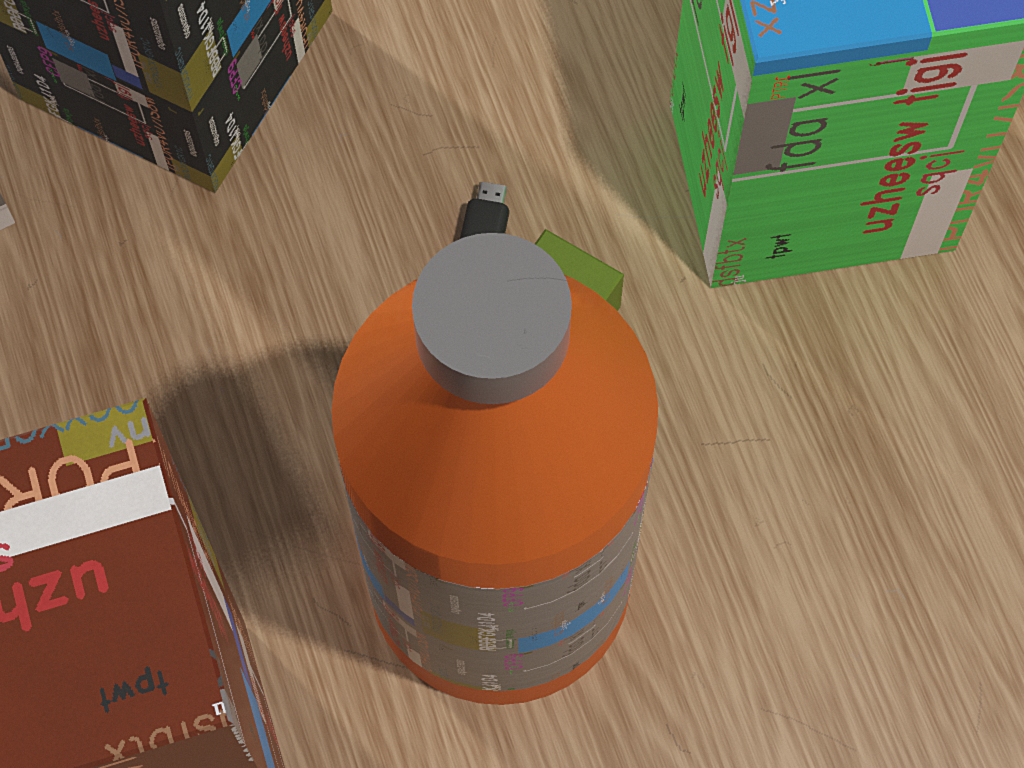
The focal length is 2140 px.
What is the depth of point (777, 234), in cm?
56.8
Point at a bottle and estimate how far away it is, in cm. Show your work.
Pixel: (496, 469)
Endpoints: (348, 503), (656, 432)
Size in pixels = √((656 - 348)² + (503 - 432)²) = 316 px
True size ≈ 6.8 cm
Depth = focal length · true size / size in pixels = 2140 · 6.8 / 316 = 46.1 cm
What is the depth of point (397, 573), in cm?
46.9
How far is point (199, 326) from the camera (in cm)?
59.1
